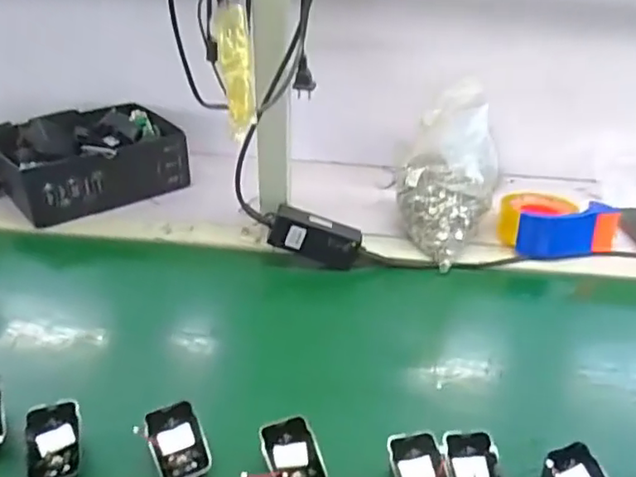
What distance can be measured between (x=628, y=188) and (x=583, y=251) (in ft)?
0.79

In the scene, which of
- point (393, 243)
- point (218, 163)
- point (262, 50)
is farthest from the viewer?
point (218, 163)

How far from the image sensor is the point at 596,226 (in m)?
0.80

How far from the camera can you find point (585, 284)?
776 millimetres

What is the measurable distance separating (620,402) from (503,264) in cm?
24.0

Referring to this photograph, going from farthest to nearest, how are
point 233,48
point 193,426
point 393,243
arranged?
1. point 393,243
2. point 193,426
3. point 233,48

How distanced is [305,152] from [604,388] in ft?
1.94

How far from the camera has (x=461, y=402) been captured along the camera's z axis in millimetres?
619

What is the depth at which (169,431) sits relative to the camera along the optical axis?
0.52 m

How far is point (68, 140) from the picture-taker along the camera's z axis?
91.2 centimetres

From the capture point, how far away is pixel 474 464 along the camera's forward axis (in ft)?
1.65

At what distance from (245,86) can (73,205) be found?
607 mm

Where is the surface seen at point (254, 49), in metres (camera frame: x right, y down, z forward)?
(-0.072, -0.217, 0.680)

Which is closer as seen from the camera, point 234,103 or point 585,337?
point 234,103

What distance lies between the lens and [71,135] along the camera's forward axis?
92.1 cm

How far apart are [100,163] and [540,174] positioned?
0.72 meters

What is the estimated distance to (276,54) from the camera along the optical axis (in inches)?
26.96

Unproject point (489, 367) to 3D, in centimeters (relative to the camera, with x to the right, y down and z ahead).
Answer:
(18.5, 13.9, 63.5)

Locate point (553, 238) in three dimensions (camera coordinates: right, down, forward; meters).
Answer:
(0.325, 0.001, 0.805)

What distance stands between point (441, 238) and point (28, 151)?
1.944 ft

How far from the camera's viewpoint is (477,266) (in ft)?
2.62

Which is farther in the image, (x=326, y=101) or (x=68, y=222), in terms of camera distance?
(x=326, y=101)

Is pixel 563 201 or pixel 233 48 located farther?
pixel 563 201
